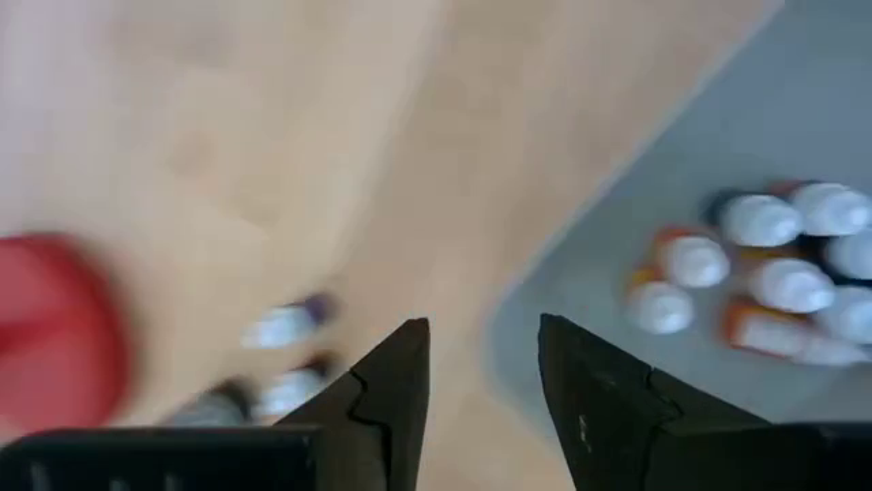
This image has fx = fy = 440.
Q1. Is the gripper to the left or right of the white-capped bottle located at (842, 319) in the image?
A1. Left

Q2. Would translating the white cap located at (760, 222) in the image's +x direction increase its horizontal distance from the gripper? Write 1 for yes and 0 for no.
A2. 1

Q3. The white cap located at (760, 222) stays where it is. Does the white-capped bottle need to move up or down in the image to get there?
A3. Up

